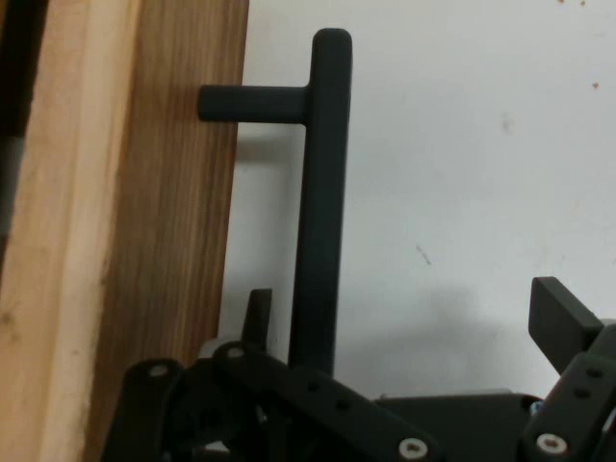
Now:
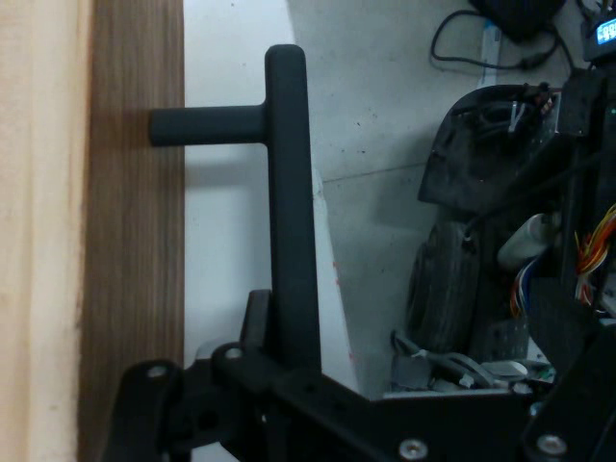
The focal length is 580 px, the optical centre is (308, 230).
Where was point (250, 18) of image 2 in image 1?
out of view
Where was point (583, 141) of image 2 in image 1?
out of view
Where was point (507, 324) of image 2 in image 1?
out of view
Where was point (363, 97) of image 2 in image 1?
out of view
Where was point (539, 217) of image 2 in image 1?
out of view
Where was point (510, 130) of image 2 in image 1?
out of view
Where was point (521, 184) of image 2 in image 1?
out of view
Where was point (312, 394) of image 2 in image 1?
on the gripper
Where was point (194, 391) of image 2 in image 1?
moved
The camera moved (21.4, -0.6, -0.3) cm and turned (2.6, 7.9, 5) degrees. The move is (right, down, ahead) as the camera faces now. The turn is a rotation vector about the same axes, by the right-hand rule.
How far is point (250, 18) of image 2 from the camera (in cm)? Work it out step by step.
In image 1: out of view, so can't triangulate
Estimated depth ≈ 28.3 cm
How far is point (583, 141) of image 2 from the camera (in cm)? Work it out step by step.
In image 1: out of view, so can't triangulate
Estimated depth ≈ 52.4 cm
